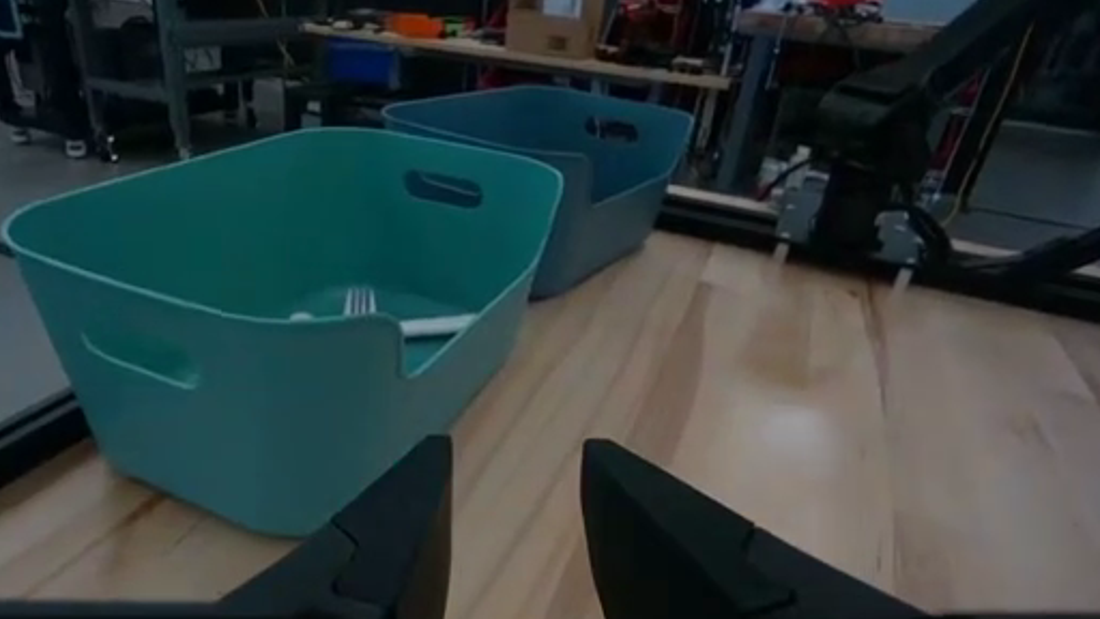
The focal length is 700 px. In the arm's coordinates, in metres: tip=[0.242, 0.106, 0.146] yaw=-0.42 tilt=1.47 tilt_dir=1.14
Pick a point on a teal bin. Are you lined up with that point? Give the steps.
Teal bin: pixel (248, 327)
Going straight down, the gripper lands: below the picture
Error right in the picture ≈ -0.081 m
Error up in the picture ≈ 0.122 m
Picture right, in the arm's axes = (cos(yaw), sin(yaw)) = (cos(-0.42), sin(-0.42)) = (0.913, -0.408)
Picture up, in the arm's axes = (-sin(yaw), cos(yaw)) = (0.408, 0.913)
Move = error right · picture right + error up · picture up = -0.081 · (0.913, -0.408) + 0.122 · (0.408, 0.913) = (-0.024, 0.144) m
New position = tip + move = (0.242, 0.106) + (-0.024, 0.144) = (0.218, 0.250) m
Length of the move = √((-0.024)² + 0.144²) = 0.146 m
Lined up (within 0.02 m)? 0.146 ≥ 0.02, so no
